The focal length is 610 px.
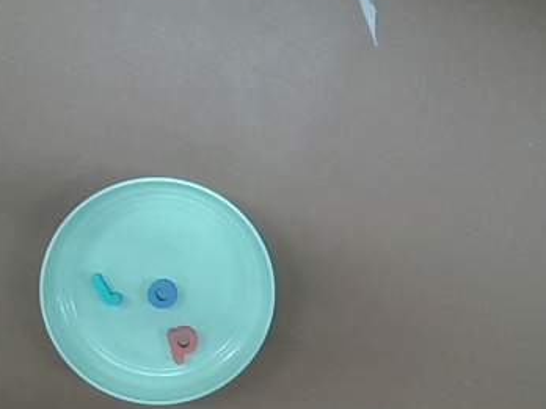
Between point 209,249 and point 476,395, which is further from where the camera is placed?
point 476,395

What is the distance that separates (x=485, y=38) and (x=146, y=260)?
1.138 feet

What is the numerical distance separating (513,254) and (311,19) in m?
0.275

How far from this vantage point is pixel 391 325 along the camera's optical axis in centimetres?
55.9

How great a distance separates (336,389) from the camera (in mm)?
562

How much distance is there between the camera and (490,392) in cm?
57.8

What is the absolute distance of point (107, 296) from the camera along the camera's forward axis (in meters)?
0.518

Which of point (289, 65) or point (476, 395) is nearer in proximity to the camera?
point (289, 65)

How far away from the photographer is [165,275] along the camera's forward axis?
0.527 meters

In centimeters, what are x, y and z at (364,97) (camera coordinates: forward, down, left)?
(52.8, -9.1, -7.7)

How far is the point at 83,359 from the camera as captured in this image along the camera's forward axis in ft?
1.693

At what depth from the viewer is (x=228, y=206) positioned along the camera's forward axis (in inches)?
19.99

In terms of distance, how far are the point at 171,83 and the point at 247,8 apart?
0.291 feet

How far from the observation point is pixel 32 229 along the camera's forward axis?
1.685 ft

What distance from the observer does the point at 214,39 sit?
0.508 m

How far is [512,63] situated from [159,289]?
1.182ft

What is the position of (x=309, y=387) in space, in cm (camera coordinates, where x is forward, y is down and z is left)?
(55.9, 16.8, -3.3)

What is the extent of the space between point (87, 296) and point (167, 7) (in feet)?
0.845

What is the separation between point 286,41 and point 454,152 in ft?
0.573

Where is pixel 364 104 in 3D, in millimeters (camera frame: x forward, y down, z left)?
(529, -86, -77)
